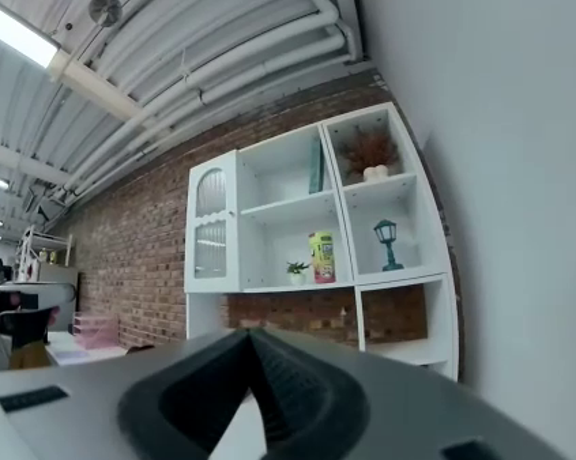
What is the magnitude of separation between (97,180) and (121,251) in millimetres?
1116

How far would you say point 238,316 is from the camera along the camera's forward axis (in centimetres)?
106.7

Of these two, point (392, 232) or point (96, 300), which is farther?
point (96, 300)

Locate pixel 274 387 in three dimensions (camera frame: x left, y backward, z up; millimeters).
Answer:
(3, -82, -73)

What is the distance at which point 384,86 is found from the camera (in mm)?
1139

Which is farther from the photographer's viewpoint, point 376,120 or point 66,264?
point 66,264

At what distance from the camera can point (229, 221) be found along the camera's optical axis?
831 millimetres

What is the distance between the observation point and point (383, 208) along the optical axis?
35.08 inches

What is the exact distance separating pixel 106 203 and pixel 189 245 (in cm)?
207.4

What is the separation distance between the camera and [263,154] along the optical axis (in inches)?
37.80

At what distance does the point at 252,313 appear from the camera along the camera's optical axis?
1.05m

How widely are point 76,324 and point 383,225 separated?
227.2 cm

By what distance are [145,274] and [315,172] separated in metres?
1.50

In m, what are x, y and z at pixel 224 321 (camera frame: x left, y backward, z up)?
(0.349, -1.077, -0.530)

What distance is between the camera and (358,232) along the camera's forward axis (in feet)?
2.95

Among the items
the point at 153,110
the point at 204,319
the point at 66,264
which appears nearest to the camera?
the point at 204,319

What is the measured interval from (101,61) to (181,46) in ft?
2.37

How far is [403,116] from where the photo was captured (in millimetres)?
1055

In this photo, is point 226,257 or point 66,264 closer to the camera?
point 226,257

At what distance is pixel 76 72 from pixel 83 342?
222.4 cm

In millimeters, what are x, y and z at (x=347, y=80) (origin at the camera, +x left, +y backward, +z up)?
(-448, -1235, 1003)

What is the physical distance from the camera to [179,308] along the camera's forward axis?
1.21m

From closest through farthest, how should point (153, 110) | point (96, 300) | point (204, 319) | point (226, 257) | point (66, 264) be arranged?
point (226, 257)
point (204, 319)
point (153, 110)
point (96, 300)
point (66, 264)
